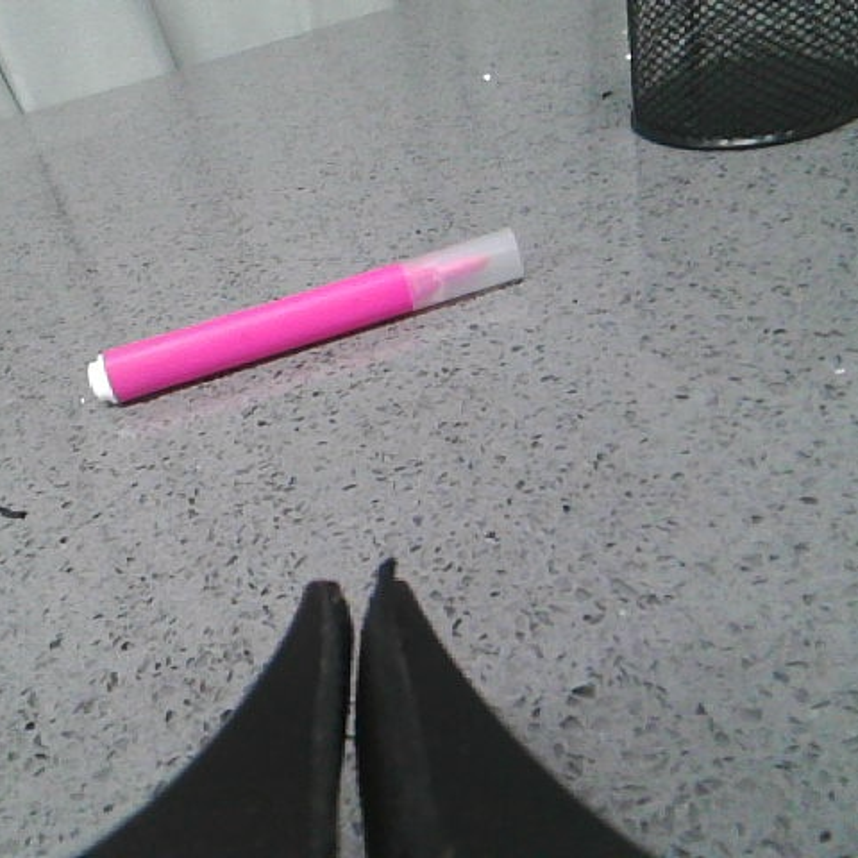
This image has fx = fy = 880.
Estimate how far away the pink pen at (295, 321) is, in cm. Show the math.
Real size ≈ 13.3 cm
Edges: (89, 384), (519, 254)
Size in the image = √((519 - 89)² + (384 - 254)²) = 449 px
Distance = focal length × real size / size in the image = 880 × 13.3 / 449 = 26.1 cm
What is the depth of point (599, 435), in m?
0.203
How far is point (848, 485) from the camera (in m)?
0.174
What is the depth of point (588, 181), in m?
0.309
